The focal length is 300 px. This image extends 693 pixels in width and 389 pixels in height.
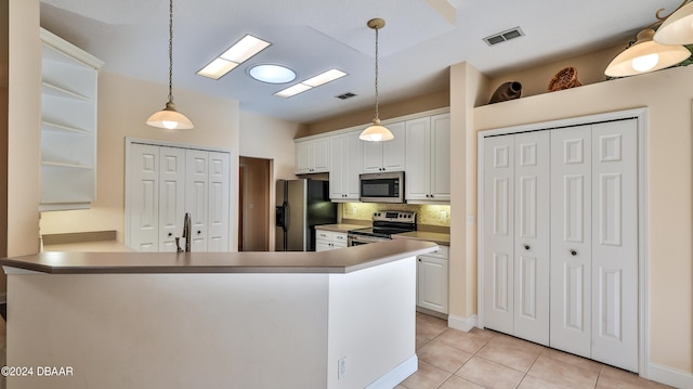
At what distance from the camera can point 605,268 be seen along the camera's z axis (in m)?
2.56

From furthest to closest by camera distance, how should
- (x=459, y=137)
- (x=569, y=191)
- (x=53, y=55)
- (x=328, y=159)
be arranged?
(x=328, y=159) > (x=459, y=137) > (x=569, y=191) > (x=53, y=55)

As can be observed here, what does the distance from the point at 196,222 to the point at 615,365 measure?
4695 millimetres

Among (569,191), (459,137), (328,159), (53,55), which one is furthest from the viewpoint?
(328,159)

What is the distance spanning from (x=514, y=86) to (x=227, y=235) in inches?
163

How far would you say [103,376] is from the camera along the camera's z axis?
5.17ft

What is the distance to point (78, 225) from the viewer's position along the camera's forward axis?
321cm

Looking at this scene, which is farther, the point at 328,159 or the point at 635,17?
the point at 328,159

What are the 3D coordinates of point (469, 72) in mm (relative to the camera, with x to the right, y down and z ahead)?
(1309, -1303, 3225)

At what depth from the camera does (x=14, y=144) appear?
1.82 m

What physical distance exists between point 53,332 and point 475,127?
3.70m

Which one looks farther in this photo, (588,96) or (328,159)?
(328,159)

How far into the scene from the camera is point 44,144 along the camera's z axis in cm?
250

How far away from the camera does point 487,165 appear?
10.6 ft

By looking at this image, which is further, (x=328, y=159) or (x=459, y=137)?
(x=328, y=159)

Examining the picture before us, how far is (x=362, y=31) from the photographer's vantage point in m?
2.43

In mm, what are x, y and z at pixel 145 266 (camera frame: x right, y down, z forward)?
(-969, 345, 1461)

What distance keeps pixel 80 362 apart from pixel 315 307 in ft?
4.04

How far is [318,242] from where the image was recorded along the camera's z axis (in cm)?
491

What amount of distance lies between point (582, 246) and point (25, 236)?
13.7 ft

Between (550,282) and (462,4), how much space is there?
254 centimetres

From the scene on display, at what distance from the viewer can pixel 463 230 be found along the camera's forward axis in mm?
3225

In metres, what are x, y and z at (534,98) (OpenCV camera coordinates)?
(1.82, -0.93, 2.94)
